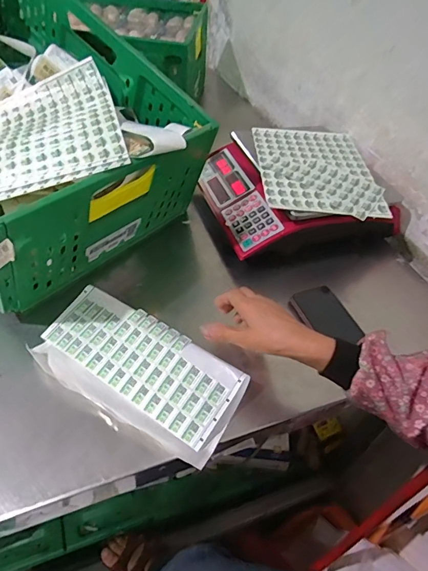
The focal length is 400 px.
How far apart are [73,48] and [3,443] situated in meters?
0.70

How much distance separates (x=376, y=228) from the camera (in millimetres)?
779

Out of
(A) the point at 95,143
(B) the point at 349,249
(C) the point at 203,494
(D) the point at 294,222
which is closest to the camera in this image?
(A) the point at 95,143

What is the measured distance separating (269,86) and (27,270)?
2.875 feet

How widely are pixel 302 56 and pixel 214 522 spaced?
114.5 centimetres

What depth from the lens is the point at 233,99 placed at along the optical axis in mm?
1299

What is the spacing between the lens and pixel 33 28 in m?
0.82

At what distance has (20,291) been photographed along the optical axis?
1.814 ft

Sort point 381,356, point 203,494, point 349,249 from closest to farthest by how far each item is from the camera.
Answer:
point 381,356 → point 349,249 → point 203,494

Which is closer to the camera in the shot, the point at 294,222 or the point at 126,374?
the point at 126,374

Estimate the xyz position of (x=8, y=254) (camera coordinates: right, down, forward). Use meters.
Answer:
(-0.239, -0.036, 0.468)

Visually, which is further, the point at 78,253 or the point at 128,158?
the point at 78,253

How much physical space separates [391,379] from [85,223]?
42.7cm

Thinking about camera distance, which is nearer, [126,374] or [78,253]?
[126,374]

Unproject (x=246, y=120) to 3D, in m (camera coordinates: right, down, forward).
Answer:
(0.100, -0.506, 1.235)

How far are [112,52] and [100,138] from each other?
0.23 metres

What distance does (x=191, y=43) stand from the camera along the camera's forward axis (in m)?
0.92

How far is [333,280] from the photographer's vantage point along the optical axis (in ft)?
2.42

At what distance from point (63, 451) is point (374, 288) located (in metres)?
0.56

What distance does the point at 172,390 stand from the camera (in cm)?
51.6

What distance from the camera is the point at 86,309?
58.8cm

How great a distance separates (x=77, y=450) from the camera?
0.48 meters

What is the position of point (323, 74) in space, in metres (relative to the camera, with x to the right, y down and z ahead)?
(0.246, -0.475, 0.903)
